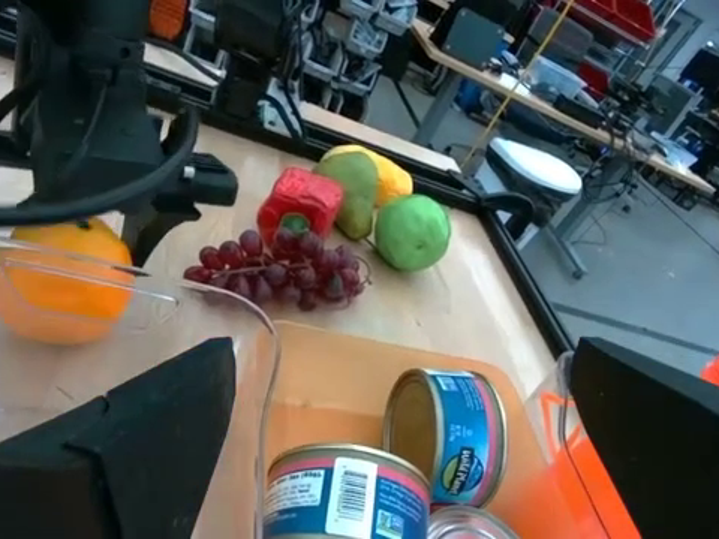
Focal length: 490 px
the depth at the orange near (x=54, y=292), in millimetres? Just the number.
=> 247
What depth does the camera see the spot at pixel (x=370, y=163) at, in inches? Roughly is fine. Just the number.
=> 20
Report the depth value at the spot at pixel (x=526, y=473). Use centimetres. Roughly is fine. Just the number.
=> 31
